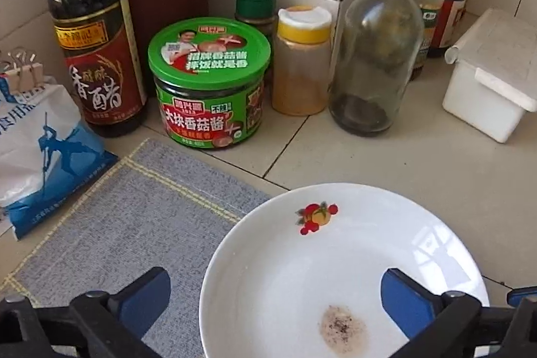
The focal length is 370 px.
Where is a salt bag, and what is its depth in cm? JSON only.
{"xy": [26, 148], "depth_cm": 24.1}
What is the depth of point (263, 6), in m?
0.316
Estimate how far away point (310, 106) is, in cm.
35.5
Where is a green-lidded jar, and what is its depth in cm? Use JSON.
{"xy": [206, 64], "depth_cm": 27.8}
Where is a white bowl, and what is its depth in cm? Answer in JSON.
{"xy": [287, 301], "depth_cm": 23.8}
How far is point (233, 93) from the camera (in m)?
0.283
